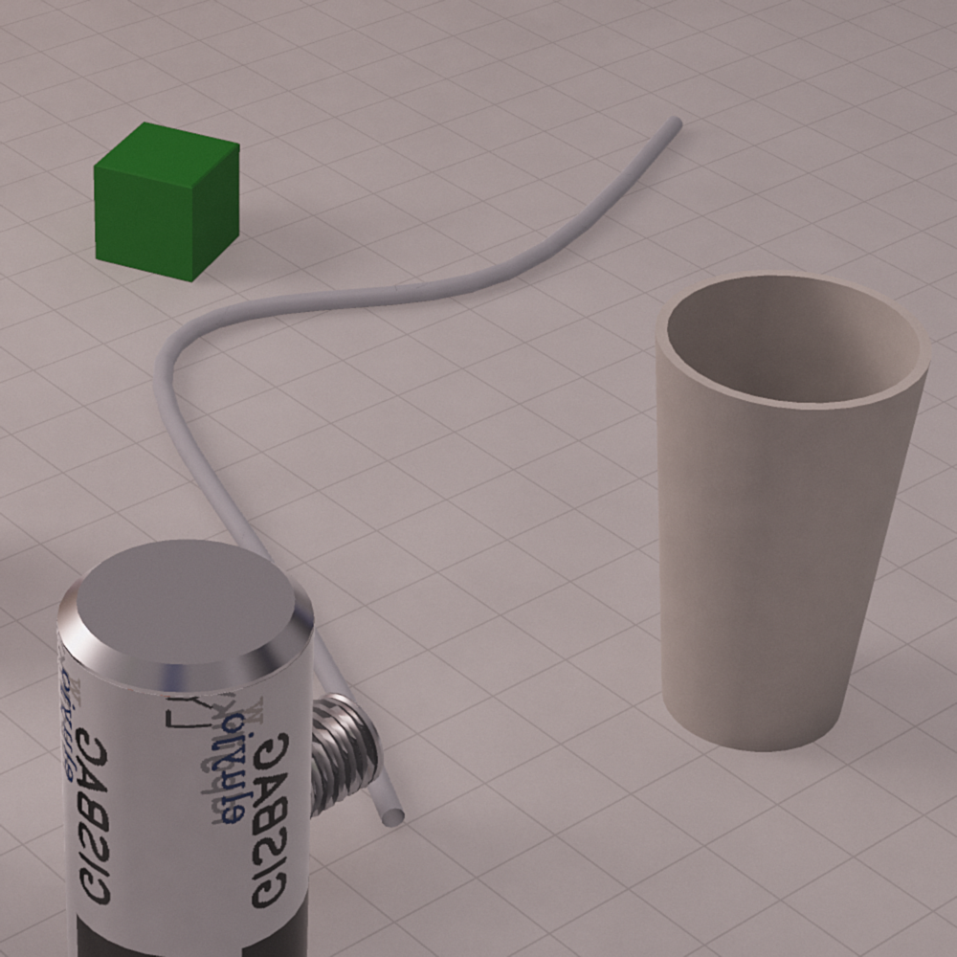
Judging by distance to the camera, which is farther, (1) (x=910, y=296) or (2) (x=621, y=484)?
(1) (x=910, y=296)

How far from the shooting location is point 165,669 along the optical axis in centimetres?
63.0

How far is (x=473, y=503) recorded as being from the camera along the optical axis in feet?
3.047

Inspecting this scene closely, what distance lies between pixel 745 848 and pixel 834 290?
14.6 centimetres

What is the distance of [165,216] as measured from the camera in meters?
1.022

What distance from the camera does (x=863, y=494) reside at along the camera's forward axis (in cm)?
78.8

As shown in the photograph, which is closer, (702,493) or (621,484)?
(702,493)

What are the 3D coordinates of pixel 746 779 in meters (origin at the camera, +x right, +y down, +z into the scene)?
(0.070, 0.079, 0.824)

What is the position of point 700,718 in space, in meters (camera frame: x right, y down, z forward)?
(0.059, 0.064, 0.834)

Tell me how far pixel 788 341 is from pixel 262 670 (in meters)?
0.243

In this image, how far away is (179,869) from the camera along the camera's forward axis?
0.654 m

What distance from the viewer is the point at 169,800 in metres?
0.644

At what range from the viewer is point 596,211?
1.076 metres

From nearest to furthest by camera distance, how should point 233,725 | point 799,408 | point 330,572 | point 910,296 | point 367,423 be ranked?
point 233,725 < point 799,408 < point 330,572 < point 367,423 < point 910,296

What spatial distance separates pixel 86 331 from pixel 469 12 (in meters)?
0.283

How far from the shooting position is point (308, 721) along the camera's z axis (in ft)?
2.162

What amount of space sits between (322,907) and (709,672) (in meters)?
0.123
